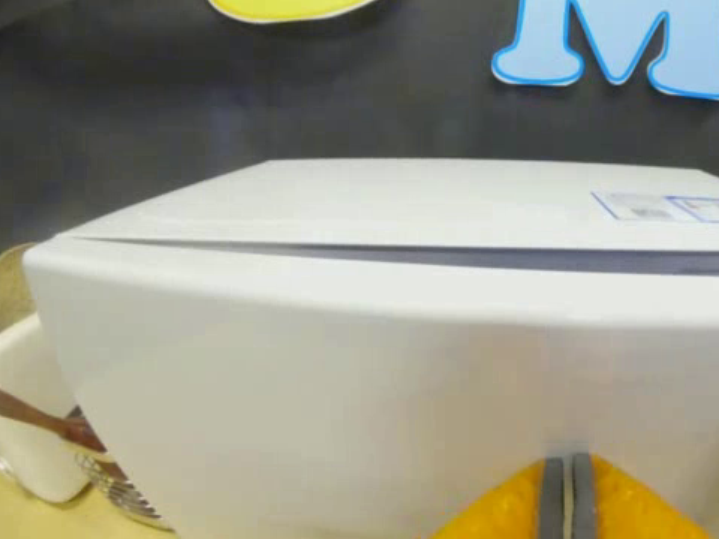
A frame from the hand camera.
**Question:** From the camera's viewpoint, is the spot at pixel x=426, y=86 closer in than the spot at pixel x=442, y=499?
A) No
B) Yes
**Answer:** A)

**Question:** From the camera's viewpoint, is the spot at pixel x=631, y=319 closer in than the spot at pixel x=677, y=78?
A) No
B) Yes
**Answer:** B)

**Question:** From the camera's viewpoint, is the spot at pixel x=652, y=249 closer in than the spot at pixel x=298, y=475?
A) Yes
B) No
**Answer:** A)

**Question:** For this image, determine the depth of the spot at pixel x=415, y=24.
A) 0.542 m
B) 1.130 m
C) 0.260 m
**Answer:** A)

